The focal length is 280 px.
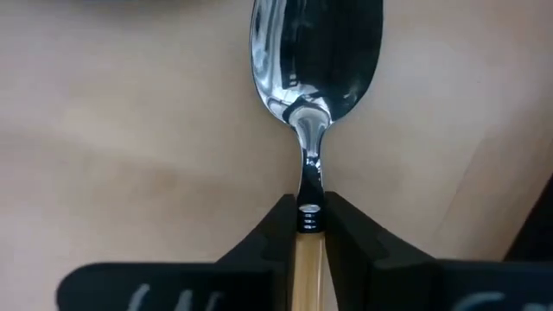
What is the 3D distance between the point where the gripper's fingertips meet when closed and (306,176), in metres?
0.012

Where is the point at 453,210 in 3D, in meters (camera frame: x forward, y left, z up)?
(0.126, -0.080, -0.024)

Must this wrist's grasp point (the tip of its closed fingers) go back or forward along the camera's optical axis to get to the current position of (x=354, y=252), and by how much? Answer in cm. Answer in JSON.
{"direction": "back", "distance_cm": 4.4}

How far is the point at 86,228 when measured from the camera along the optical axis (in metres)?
0.118

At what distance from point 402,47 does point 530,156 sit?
77mm

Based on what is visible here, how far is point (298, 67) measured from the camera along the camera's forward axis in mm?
101

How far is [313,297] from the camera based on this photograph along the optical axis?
0.112 m

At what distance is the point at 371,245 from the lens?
6.4cm

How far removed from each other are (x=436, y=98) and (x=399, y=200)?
0.150ft

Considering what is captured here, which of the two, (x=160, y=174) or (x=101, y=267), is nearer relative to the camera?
(x=101, y=267)

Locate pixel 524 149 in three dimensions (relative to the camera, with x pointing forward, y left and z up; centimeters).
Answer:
(12.1, -10.8, 0.3)

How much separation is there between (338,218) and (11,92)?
0.413 ft

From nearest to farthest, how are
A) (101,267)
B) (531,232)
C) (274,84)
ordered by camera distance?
(101,267) → (274,84) → (531,232)

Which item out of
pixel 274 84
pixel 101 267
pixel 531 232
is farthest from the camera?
pixel 531 232

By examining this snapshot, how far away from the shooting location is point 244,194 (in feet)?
0.390

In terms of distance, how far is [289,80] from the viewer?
0.102m

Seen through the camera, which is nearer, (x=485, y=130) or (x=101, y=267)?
(x=101, y=267)

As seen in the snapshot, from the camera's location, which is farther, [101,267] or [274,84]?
[274,84]

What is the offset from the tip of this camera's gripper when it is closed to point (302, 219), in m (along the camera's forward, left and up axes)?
(-0.009, 0.001, -0.004)

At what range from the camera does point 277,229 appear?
73 mm

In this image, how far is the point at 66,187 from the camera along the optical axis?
0.113 m

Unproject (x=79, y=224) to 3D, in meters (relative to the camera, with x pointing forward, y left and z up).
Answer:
(0.117, 0.084, -0.029)

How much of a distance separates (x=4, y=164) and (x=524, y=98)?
0.213 m

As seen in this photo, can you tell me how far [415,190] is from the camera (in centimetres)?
12.3

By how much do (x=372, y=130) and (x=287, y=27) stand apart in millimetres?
52

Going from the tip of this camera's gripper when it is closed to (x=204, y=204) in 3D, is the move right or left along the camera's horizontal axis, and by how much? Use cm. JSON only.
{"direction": "left", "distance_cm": 4.2}

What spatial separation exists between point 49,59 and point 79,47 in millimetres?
12
